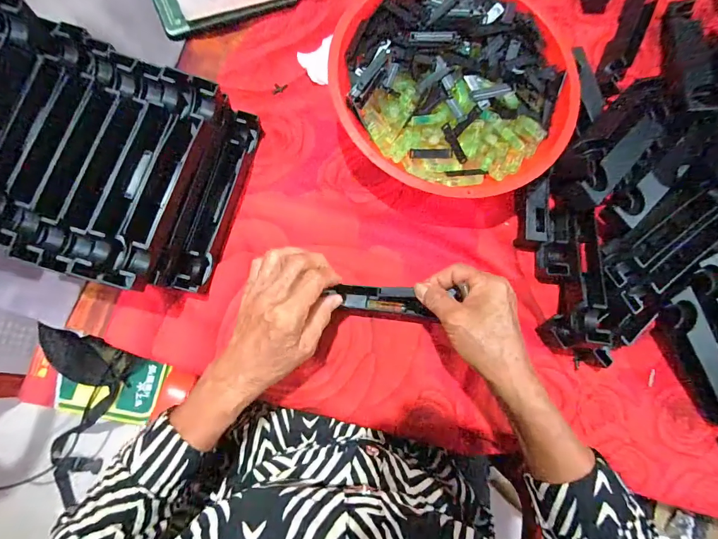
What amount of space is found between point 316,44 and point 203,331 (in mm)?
351

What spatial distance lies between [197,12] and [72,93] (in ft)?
0.552

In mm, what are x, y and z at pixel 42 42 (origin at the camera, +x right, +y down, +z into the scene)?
(-275, -198, 316)

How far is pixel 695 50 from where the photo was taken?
453mm

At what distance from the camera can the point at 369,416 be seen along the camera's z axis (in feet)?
1.233

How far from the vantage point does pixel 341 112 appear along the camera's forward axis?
0.351 metres

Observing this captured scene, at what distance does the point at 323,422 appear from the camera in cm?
40.0

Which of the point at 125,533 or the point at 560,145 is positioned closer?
the point at 125,533

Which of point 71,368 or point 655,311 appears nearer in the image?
point 655,311

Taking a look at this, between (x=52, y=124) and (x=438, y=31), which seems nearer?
(x=52, y=124)

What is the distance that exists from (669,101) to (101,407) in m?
1.060

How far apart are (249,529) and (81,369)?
0.725 m

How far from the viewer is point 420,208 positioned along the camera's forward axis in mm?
402

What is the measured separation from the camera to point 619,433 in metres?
0.408

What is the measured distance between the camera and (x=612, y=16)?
47.9 cm

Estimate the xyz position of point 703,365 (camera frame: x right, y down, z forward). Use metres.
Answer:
(0.359, 0.100, 0.395)

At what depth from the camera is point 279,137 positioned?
0.417 metres

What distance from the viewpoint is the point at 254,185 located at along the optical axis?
1.312 ft

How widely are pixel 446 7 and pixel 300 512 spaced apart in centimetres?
45.4

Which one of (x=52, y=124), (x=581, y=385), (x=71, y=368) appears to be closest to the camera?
(x=52, y=124)

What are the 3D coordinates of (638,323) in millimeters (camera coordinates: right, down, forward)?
(292, 56, 394)

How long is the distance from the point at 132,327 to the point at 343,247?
0.227 meters

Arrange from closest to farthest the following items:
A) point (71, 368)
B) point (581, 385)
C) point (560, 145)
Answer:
point (560, 145) < point (581, 385) < point (71, 368)
